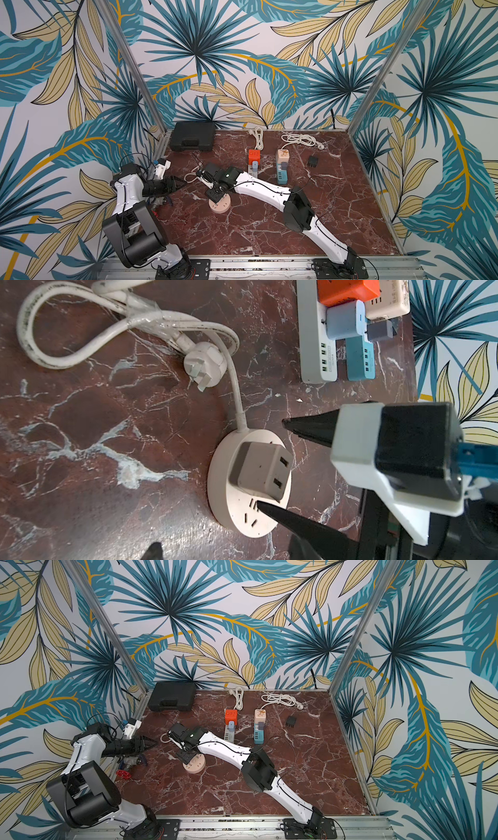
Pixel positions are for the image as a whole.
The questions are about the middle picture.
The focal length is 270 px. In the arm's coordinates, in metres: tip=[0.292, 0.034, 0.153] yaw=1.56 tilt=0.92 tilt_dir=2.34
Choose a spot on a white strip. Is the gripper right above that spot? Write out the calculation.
White strip: at (309, 337)
Spot straight below the gripper: (101, 493)
Error right in the picture ≈ 0.260 m
Error up in the picture ≈ 0.167 m
Picture right, in the arm's axes = (cos(yaw), sin(yaw)) = (cos(1.56), sin(1.56)) = (0.011, 1.000)
Picture up, in the arm's axes = (-sin(yaw), cos(yaw)) = (-1.000, 0.011)
Move = error right * picture right + error up * picture up = 0.260 * (0.011, 1.000) + 0.167 * (-1.000, 0.011) = (-0.164, 0.262) m
Goal = tip + move = (0.292, 0.034) + (-0.164, 0.262) = (0.128, 0.296) m
Distance to move = sqrt((-0.164)^2 + 0.262^2) = 0.309 m
Lined up (within 0.02 m)? 0.309 >= 0.02, so no
